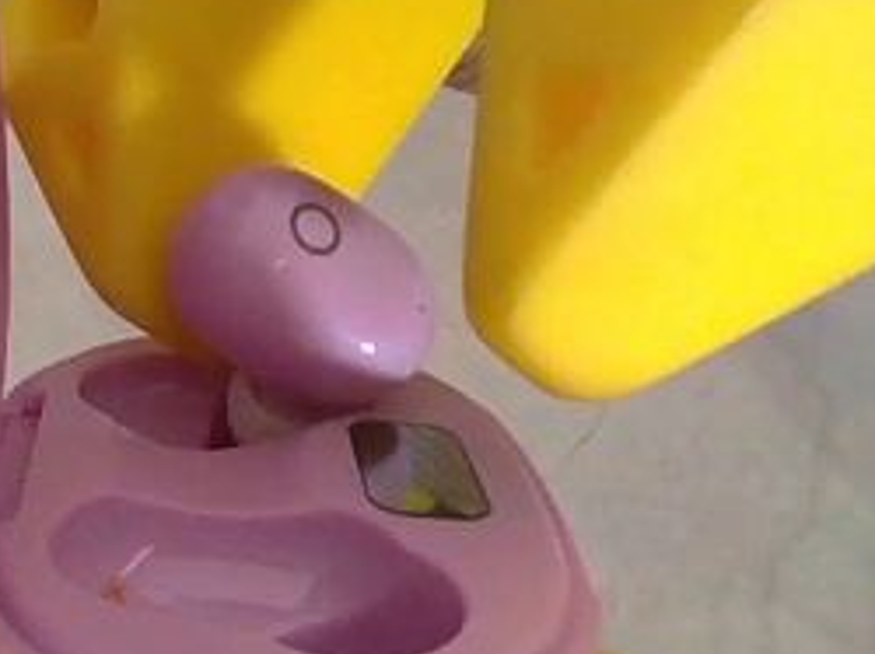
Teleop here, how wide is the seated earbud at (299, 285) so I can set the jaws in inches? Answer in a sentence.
I'd put it at 0.6 inches.

